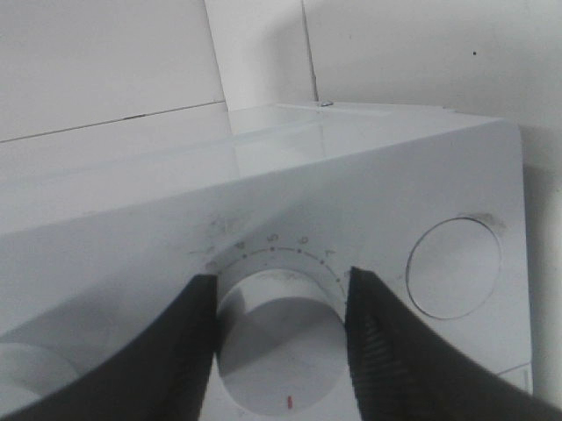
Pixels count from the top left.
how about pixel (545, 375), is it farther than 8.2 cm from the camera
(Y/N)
Y
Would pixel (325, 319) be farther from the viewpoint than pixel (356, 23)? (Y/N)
N
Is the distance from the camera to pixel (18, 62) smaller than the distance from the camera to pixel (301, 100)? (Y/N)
N
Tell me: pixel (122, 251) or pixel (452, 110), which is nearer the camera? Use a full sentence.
Between pixel (122, 251) and pixel (452, 110), the lens is nearest to pixel (122, 251).
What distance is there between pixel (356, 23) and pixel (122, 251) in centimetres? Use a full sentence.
A string stretched from pixel (356, 23) to pixel (122, 251) would measure 22.3 cm.
